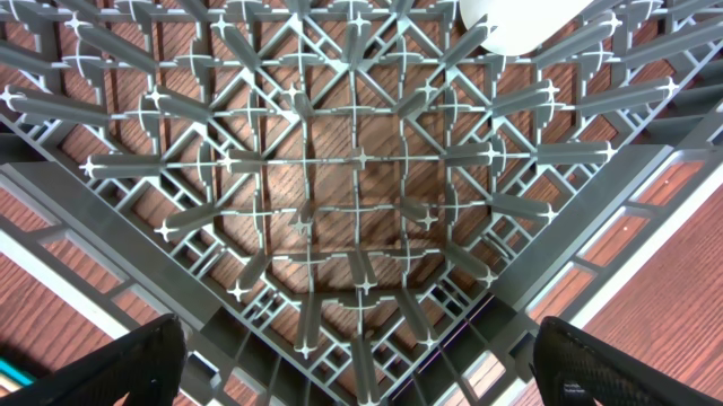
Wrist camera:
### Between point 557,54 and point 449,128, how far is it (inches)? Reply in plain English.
It's about 3.5 inches.

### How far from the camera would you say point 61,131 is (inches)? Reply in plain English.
10.7 inches or so.

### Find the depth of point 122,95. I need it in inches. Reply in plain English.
It's about 11.0 inches away.

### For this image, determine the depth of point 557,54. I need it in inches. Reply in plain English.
About 10.0 inches.

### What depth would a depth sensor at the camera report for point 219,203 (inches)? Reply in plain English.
It's 11.0 inches away.

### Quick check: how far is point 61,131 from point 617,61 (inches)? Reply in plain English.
I'd say 17.0 inches.

